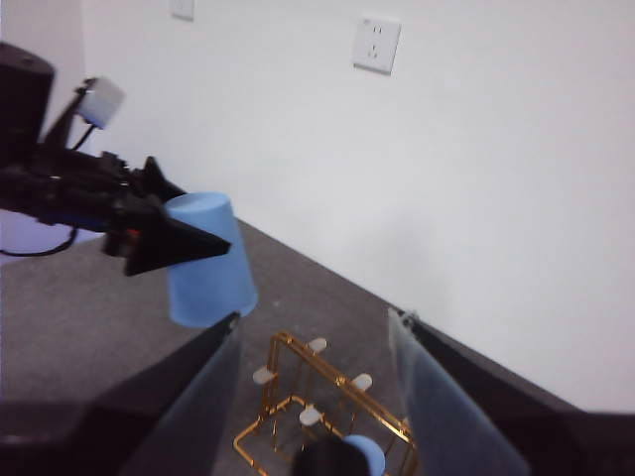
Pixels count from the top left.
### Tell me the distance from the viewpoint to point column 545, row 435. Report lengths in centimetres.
About 6.2cm.

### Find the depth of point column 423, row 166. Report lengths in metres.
Around 0.852m.

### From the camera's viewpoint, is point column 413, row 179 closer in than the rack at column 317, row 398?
No.

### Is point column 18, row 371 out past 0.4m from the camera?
Yes.

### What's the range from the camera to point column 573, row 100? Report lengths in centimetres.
68.1cm.

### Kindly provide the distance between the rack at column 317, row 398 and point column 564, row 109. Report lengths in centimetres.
Roughly 59.4cm.

